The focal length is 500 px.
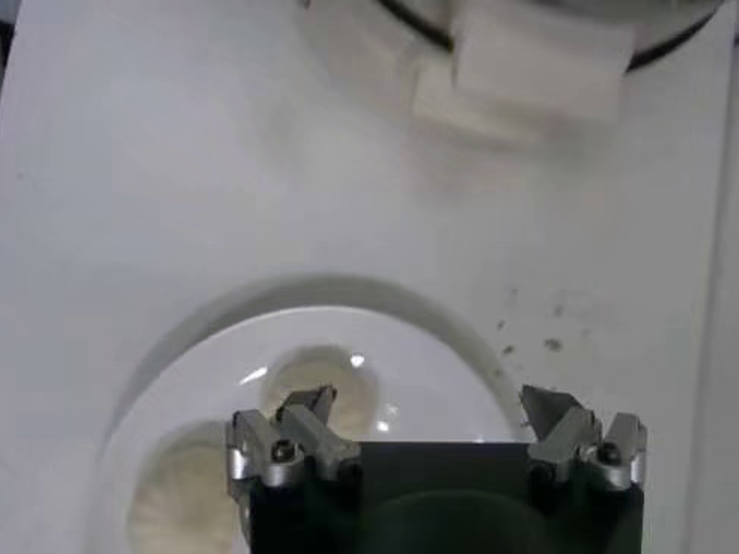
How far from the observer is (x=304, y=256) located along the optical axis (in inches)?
15.33

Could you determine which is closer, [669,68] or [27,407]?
[27,407]

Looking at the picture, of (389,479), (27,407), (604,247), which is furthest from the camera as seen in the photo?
(604,247)

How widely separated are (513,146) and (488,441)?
0.798 feet

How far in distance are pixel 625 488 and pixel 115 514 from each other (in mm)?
336

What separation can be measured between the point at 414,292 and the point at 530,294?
0.326 feet

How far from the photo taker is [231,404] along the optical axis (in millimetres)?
368

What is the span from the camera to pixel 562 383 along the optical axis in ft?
1.341

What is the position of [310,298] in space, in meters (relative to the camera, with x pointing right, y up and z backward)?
(-0.044, -0.017, -0.388)

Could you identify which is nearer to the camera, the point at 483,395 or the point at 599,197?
the point at 483,395

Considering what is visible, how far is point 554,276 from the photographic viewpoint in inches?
16.25

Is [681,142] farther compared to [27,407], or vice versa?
[681,142]

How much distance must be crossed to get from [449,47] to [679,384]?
35.6cm

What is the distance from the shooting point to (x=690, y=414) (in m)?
0.420

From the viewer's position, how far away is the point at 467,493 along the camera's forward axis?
13.7cm

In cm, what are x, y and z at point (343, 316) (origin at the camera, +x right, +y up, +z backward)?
(-1.8, -2.9, -36.8)

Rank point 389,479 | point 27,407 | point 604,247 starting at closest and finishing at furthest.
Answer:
point 389,479 → point 27,407 → point 604,247

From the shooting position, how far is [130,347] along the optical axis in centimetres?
37.1

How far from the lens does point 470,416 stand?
38.2 centimetres

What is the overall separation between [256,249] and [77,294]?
12.8 centimetres

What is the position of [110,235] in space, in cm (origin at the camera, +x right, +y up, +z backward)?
(-18.6, 3.0, -37.3)

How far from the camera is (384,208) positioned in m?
0.398

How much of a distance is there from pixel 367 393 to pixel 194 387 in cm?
12.4
